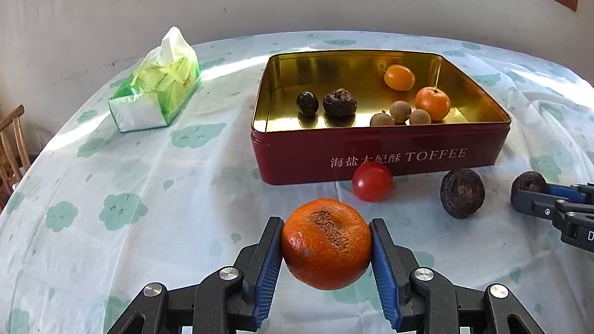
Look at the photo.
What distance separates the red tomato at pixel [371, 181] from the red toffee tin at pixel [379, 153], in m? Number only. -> 0.026
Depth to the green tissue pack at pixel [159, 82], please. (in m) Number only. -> 0.270
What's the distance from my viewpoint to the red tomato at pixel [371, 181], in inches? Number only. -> 7.2
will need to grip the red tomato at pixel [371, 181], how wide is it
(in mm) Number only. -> 30
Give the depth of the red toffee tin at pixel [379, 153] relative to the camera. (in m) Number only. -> 0.198
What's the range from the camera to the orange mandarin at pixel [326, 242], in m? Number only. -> 0.098
